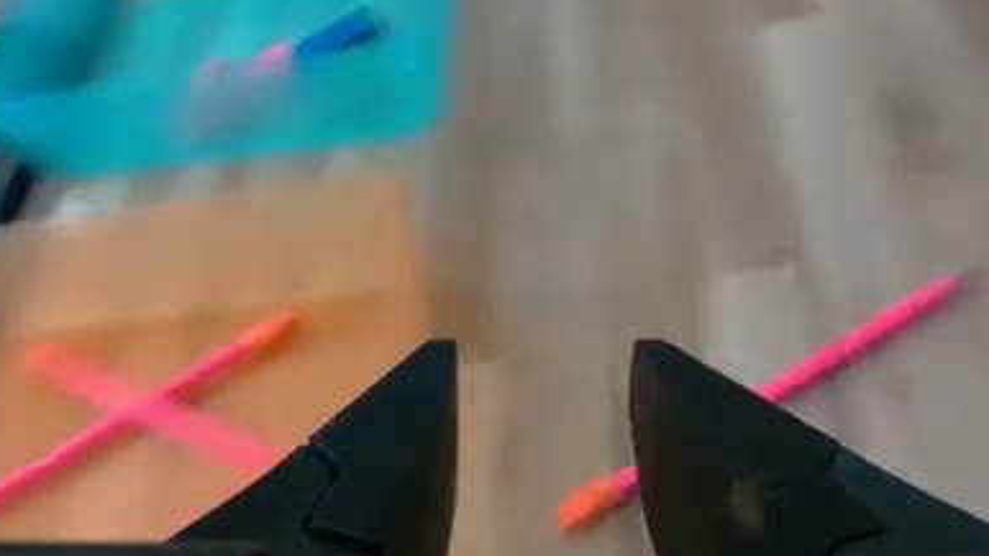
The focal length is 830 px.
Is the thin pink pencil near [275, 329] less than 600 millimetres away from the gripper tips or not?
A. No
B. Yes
B.
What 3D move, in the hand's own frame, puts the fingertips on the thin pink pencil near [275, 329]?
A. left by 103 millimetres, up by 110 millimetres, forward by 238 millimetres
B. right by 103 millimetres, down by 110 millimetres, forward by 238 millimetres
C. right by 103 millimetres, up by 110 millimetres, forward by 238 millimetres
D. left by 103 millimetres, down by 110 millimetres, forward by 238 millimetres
D.
